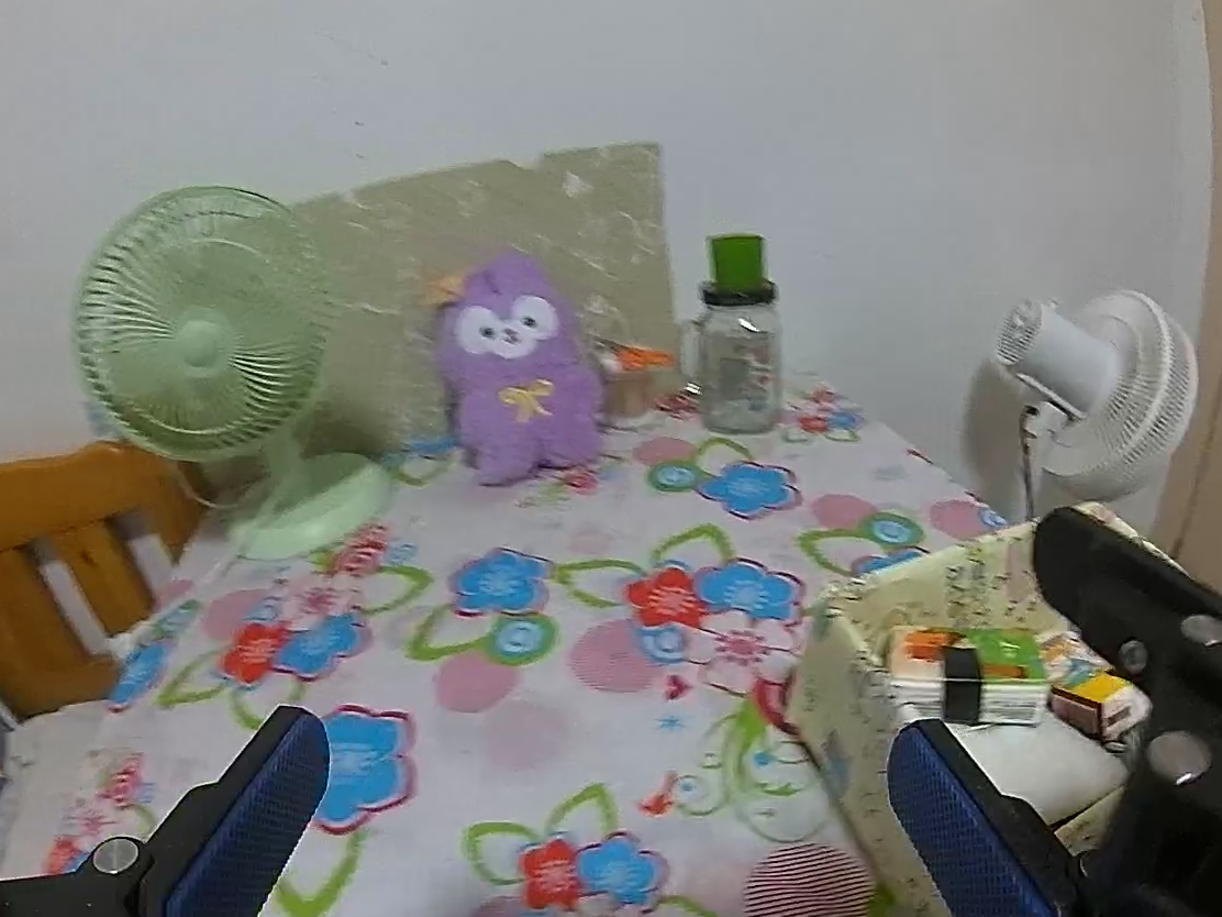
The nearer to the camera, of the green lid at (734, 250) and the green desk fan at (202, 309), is the green desk fan.
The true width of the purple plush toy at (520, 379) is 0.128 m.
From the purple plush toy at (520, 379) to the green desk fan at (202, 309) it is 0.285 m.
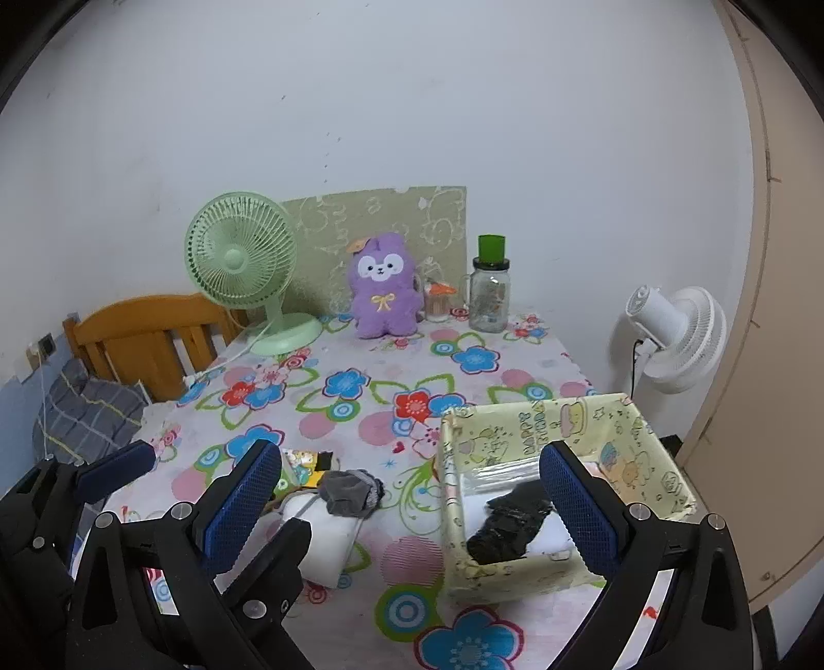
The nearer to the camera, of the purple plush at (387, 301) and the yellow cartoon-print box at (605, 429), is the yellow cartoon-print box.
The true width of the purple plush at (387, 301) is 0.124 m.
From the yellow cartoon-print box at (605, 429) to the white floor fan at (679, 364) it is 0.480 m.
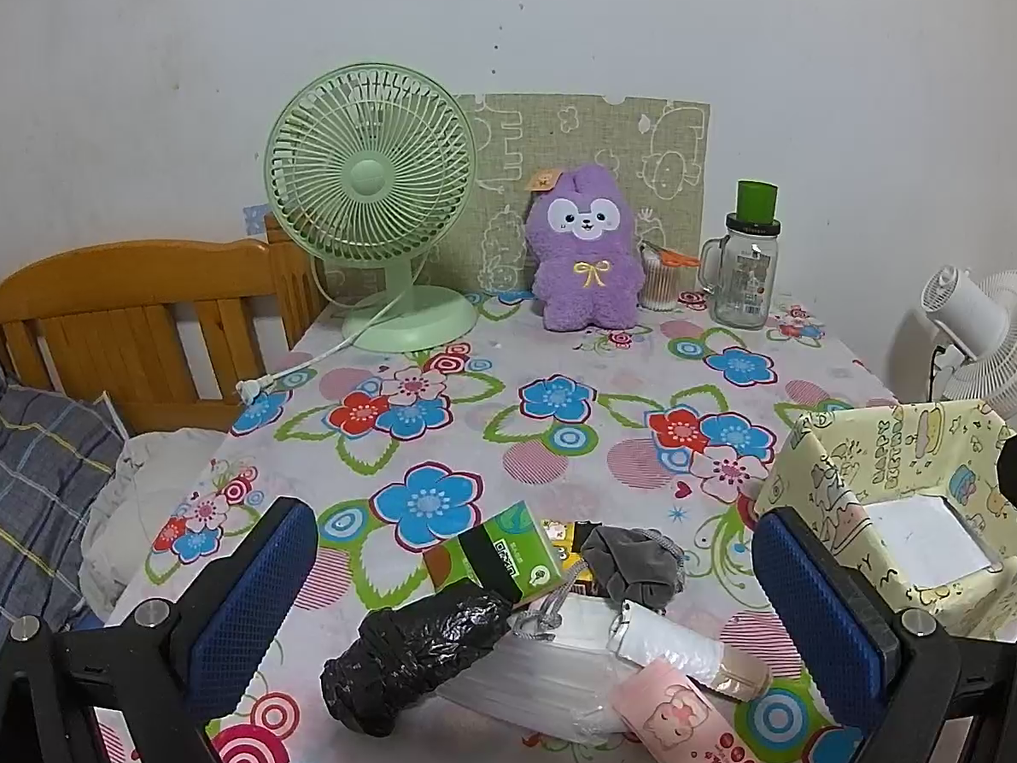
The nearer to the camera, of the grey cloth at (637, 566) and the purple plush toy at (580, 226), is the grey cloth.
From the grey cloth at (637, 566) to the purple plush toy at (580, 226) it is 0.455 m.
